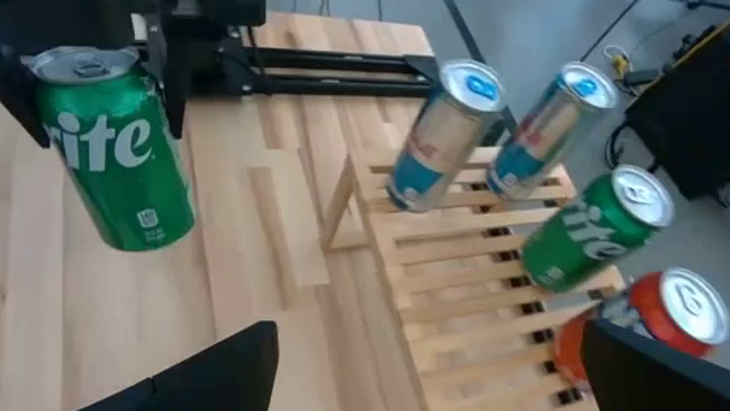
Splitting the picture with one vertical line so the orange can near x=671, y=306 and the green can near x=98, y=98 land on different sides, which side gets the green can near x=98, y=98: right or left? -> Left
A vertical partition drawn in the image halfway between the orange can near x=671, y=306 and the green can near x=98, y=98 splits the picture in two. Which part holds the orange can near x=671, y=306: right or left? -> Right
